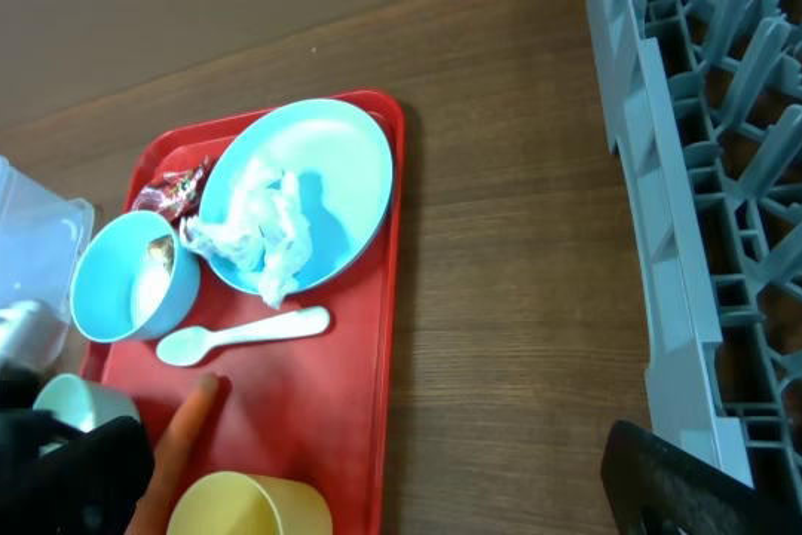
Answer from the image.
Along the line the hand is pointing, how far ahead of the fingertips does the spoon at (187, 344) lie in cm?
26.6
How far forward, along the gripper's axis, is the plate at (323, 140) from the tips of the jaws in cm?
37.1
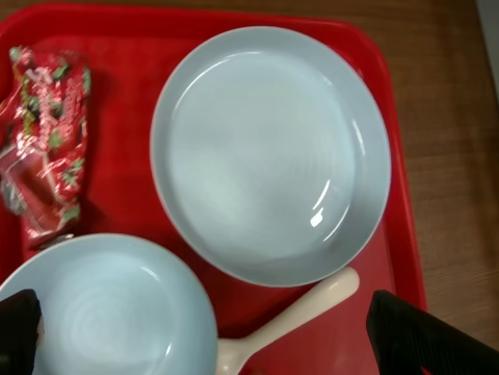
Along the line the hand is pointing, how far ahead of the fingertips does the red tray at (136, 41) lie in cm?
18.7
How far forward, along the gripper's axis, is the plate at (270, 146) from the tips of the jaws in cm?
17.3
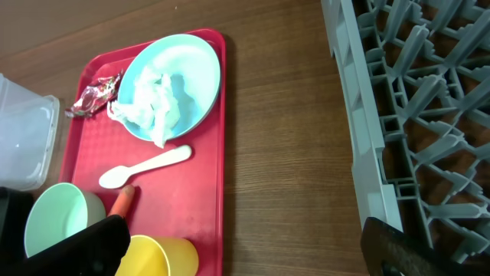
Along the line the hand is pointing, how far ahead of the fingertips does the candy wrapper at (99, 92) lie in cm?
36.3
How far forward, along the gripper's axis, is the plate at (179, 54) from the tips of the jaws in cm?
36.7
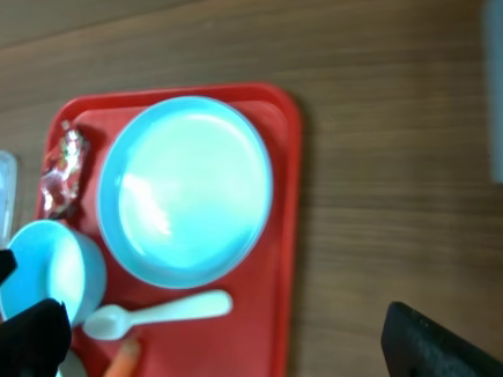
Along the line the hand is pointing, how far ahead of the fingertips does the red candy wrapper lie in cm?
32.5
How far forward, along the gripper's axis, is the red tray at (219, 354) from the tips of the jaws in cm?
17.0
